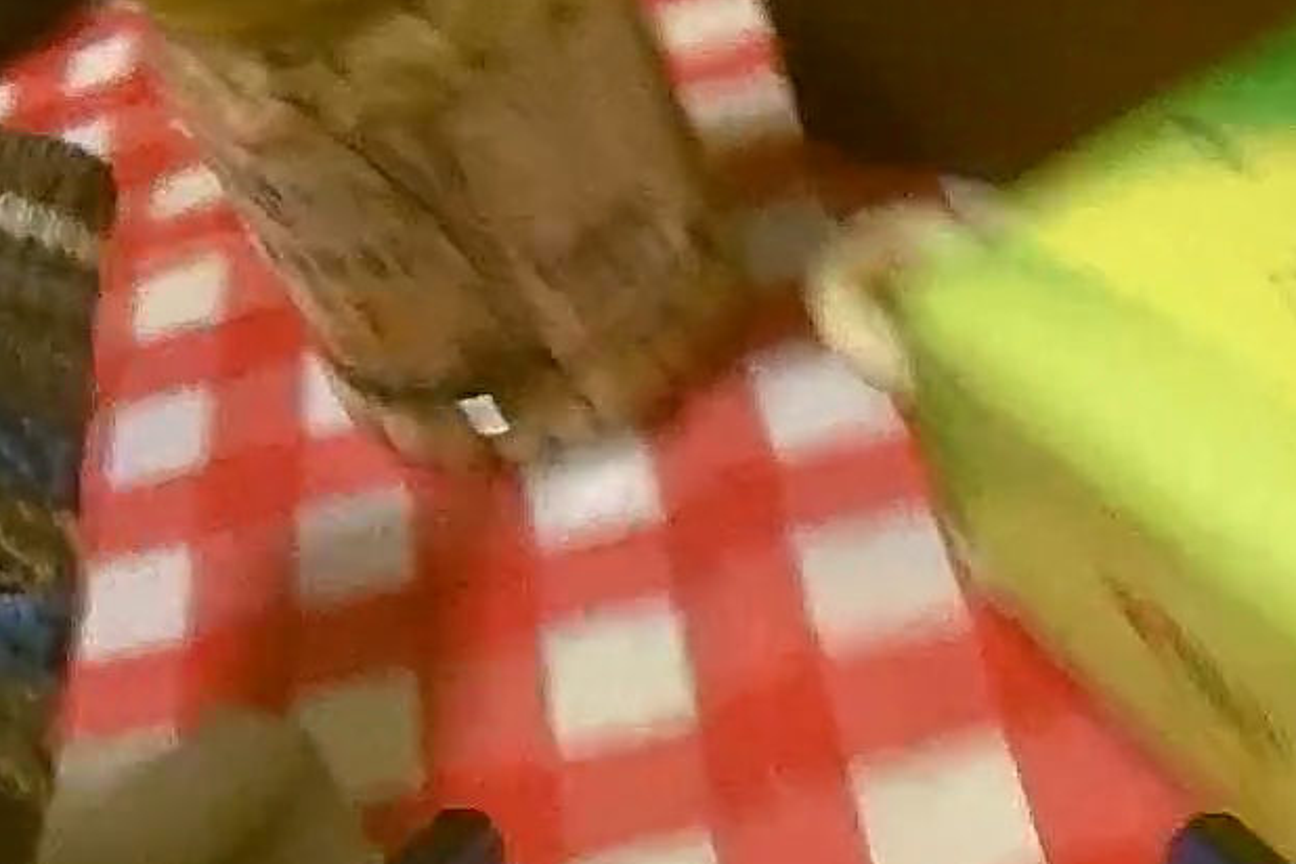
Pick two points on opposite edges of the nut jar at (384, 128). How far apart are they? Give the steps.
Actual size ~ 8.8 cm
Opposite edges: (233, 199), (636, 11)
Size in the image = sqrt((636 - 233)**2 + (199 - 11)**2) = 445 px
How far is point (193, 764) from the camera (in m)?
0.288
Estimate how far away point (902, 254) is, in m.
0.336
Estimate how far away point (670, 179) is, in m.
0.324
